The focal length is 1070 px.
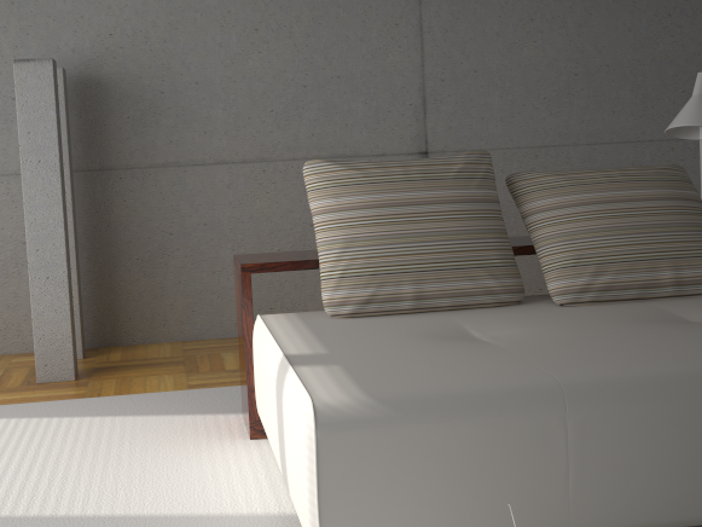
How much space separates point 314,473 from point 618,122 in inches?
191

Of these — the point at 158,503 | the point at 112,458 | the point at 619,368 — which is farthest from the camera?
the point at 112,458

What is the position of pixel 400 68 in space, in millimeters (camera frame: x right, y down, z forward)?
(310, -1229, 6709)

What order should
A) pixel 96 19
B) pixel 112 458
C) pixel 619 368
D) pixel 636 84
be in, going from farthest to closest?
pixel 636 84
pixel 96 19
pixel 112 458
pixel 619 368

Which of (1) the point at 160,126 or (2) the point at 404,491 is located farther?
(1) the point at 160,126

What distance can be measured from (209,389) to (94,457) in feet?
3.74

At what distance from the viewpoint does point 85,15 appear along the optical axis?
6332 mm

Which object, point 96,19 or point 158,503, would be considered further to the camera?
point 96,19

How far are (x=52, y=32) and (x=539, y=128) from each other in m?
3.10

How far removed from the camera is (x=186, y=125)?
6508 millimetres

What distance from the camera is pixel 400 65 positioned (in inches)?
264

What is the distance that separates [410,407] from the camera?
2787 millimetres

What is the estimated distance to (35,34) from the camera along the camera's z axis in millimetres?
6293

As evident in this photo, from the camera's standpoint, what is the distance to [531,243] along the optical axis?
453 centimetres

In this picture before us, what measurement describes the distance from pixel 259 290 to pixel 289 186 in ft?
2.23

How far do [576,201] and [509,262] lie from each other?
0.39 m

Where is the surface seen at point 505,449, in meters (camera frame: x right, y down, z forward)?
(0.40, 0.48, 2.82)

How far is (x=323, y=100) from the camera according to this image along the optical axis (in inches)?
262

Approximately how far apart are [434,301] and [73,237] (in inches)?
111

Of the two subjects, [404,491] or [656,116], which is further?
[656,116]

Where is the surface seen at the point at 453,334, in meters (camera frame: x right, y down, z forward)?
(0.35, 0.24, 3.66)

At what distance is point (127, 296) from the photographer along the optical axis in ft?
21.5

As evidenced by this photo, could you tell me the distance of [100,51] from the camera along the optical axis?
637cm
